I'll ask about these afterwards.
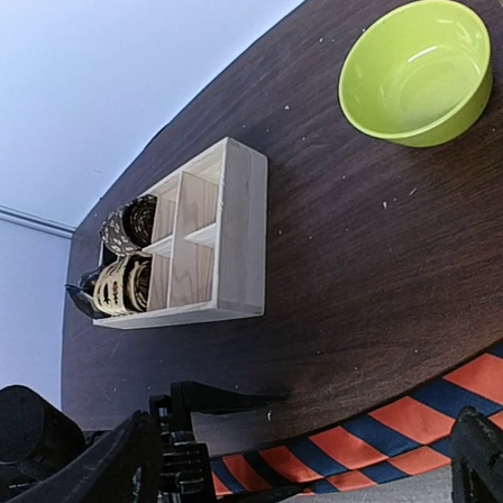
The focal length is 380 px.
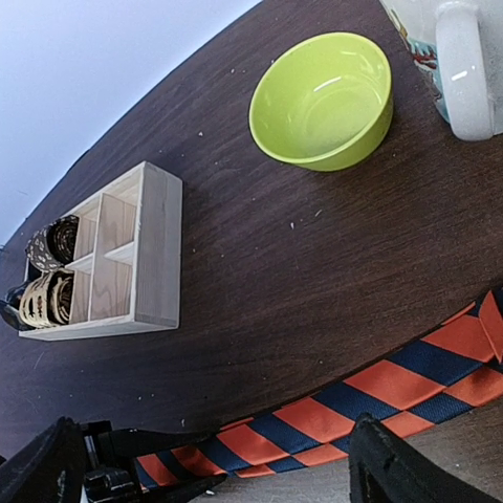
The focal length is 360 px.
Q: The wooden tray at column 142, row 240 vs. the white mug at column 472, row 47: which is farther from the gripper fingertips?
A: wooden tray
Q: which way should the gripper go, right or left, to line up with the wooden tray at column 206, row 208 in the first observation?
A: left
